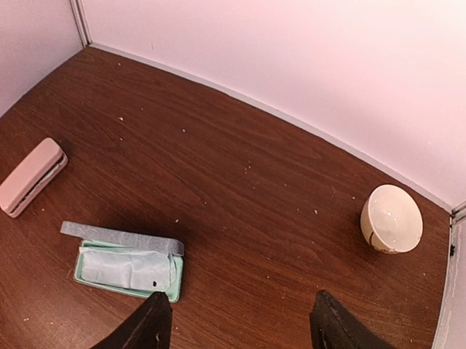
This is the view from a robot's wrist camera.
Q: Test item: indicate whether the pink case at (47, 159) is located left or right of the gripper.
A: left
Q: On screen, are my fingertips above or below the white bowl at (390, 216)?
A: below
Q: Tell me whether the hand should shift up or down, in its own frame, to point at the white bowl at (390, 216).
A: down
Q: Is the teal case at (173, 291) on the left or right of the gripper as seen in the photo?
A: left
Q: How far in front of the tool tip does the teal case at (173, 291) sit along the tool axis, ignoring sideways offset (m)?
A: around 0.149 m
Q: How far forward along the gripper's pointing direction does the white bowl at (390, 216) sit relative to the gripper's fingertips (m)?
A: around 0.247 m
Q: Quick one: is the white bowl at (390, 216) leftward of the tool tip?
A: no
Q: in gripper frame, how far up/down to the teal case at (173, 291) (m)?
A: down 0.181 m
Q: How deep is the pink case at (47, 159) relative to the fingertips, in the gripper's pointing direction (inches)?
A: around 10.5 in
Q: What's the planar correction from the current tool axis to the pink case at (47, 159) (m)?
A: left 0.338 m, down 0.032 m
